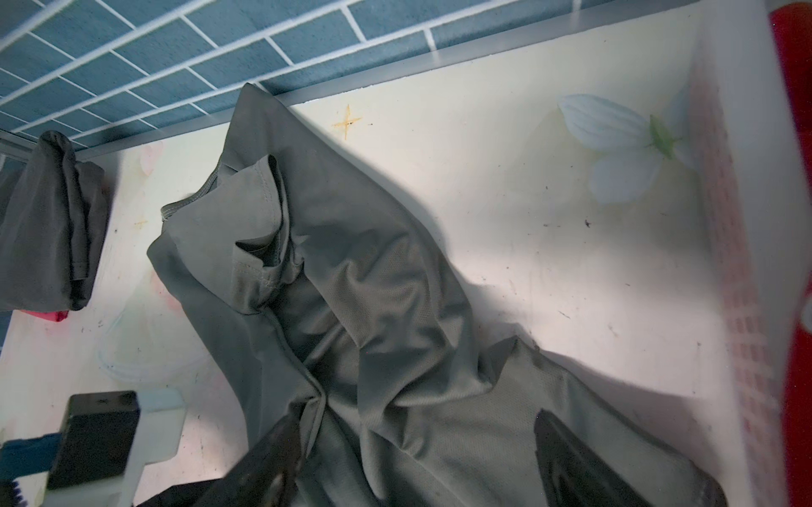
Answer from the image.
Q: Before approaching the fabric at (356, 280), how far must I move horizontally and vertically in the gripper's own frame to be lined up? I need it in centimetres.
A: 4.4 cm left and 3.1 cm down.
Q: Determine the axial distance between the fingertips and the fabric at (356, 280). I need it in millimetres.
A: Roughly 145 mm.
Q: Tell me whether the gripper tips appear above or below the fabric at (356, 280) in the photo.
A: Below.
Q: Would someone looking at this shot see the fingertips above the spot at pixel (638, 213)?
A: No.
